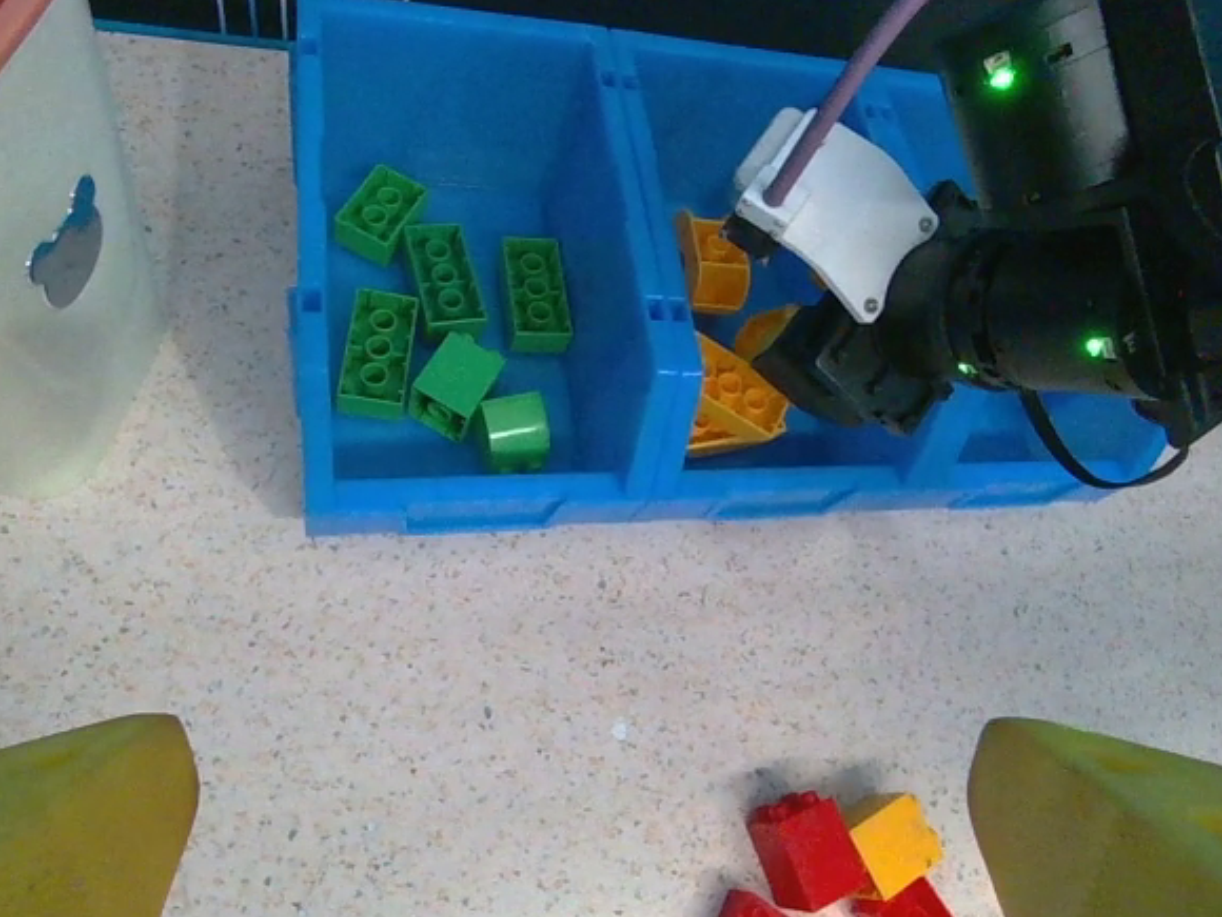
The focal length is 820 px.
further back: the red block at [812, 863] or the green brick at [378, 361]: the green brick
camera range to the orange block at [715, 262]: 47 centimetres
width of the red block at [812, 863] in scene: 4 centimetres
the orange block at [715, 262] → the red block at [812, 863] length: 31 centimetres
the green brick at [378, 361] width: 3 centimetres
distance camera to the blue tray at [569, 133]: 45 centimetres
